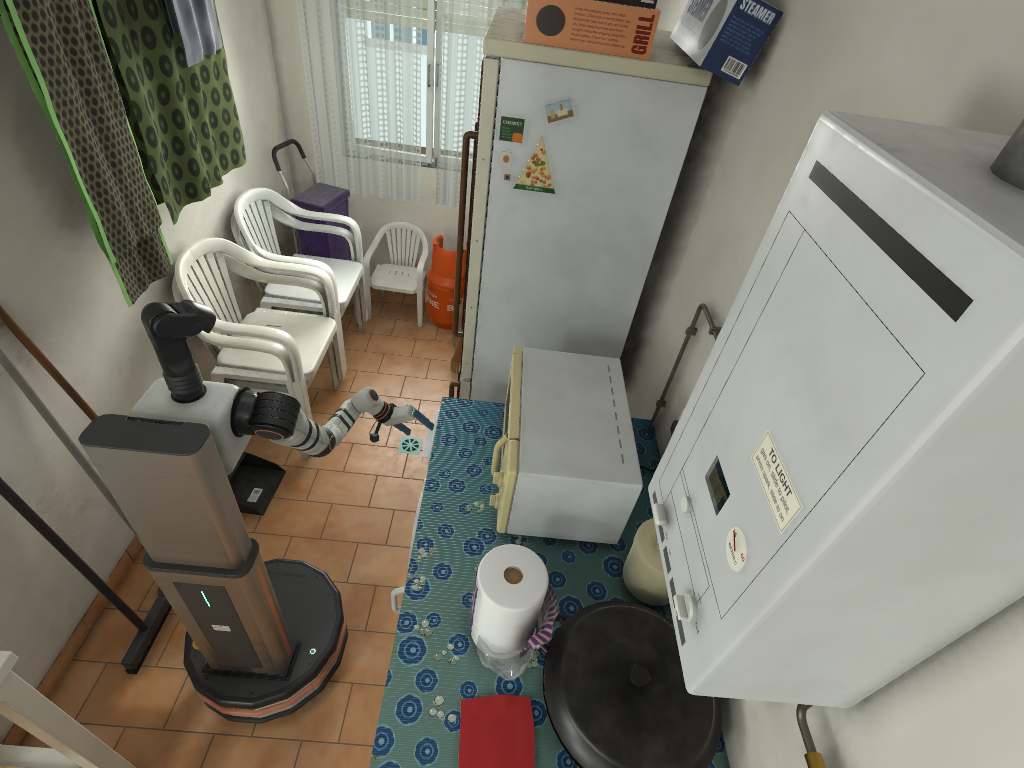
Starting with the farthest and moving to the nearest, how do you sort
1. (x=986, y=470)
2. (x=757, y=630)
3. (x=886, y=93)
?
1. (x=886, y=93)
2. (x=757, y=630)
3. (x=986, y=470)

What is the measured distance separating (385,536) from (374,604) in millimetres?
310

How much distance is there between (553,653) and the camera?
1.134 m

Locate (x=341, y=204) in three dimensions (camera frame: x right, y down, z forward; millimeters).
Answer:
(-1011, -1064, 3181)

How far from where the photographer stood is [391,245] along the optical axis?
349.2 cm

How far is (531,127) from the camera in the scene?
1.512 m

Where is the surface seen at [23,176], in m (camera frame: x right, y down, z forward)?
(-1.353, -0.575, 1.486)

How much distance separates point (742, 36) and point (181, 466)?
1552mm

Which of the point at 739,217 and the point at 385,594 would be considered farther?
the point at 385,594

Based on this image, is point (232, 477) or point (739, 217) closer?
point (739, 217)

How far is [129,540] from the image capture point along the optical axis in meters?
2.134

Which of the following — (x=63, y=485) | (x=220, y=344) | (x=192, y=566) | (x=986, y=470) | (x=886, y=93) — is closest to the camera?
(x=986, y=470)

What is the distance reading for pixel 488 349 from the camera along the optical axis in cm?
204.1

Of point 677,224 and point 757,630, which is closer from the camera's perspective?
point 757,630

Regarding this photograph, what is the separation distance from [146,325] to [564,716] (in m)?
1.099

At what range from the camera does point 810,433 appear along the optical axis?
1.805 feet

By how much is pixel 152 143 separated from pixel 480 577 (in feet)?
5.605

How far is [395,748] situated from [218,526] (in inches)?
23.26

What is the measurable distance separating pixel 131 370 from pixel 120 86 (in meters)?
0.979

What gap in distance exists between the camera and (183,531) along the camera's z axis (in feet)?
3.897

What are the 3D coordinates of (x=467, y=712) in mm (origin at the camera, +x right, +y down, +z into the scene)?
(-92, 681, 1112)

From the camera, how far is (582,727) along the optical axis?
1.012 metres

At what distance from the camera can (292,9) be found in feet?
9.029
